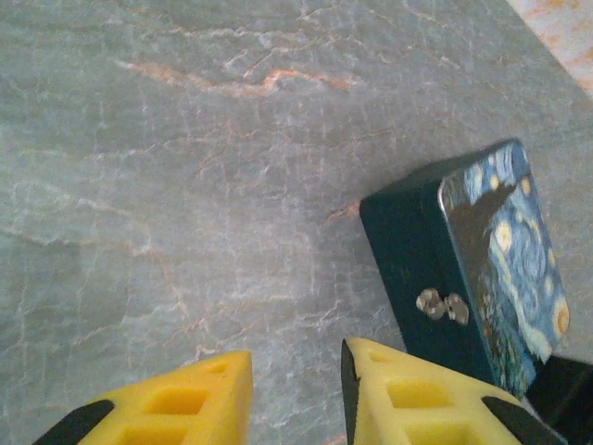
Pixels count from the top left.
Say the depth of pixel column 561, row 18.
20.4 in
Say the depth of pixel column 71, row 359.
6.9 in
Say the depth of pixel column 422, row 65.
13.8 in
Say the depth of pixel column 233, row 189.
9.1 in
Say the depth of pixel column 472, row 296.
9.3 in
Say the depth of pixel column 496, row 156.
10.5 in
